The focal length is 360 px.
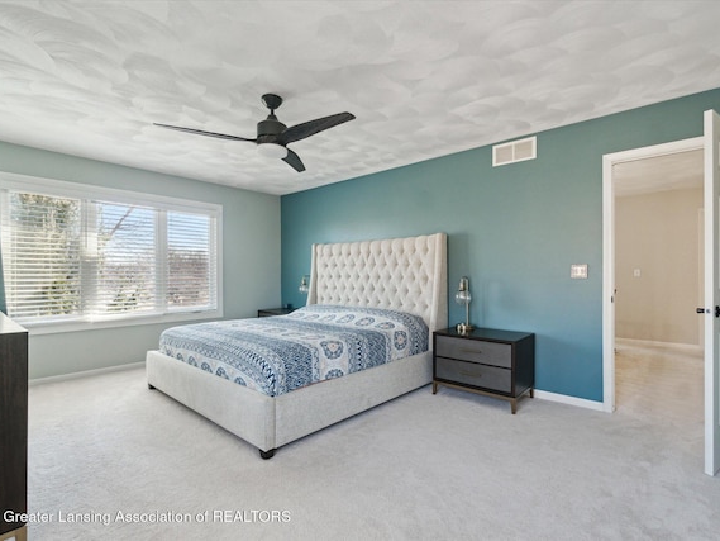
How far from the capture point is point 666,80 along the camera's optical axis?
259 cm

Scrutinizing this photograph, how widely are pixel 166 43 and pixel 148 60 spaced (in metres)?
0.27

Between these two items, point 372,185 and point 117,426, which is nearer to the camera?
point 117,426

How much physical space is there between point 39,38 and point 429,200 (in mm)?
3576

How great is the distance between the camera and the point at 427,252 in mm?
4193

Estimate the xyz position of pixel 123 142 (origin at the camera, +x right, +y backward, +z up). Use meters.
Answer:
(-2.48, -3.86, 1.34)

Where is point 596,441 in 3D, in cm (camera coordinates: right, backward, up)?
(175, -262, -126)

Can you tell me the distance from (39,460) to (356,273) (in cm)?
347

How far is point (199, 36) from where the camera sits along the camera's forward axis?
83.3 inches

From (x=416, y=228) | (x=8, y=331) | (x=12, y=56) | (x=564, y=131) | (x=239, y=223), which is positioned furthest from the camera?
(x=239, y=223)

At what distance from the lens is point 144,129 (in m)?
3.52

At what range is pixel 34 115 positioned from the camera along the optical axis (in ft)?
10.7

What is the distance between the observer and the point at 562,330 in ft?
11.2

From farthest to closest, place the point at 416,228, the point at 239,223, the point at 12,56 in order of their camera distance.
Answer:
the point at 239,223, the point at 416,228, the point at 12,56

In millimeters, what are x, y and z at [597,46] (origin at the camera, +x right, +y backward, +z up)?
(1468, -2190, 1380)

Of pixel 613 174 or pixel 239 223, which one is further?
pixel 239 223

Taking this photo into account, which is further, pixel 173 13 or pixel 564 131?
pixel 564 131

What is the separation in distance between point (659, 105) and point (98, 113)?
15.6 ft

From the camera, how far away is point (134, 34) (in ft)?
6.93

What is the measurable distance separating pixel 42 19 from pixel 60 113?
1479mm

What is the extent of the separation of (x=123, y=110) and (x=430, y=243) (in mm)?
3195

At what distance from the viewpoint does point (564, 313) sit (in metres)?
3.41

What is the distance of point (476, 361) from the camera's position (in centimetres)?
339
